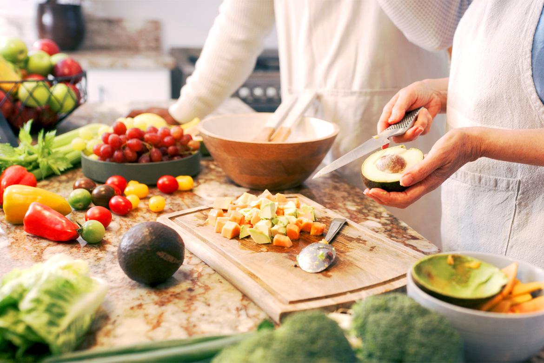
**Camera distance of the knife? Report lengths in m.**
1.25

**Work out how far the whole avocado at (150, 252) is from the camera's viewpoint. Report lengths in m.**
1.09

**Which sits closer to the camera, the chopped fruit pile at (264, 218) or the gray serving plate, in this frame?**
chopped fruit pile

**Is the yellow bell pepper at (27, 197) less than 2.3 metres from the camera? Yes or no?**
yes

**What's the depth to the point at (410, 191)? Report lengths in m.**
1.22

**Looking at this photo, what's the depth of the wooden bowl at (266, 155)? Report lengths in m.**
1.45

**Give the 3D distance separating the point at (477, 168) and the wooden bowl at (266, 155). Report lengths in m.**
0.38

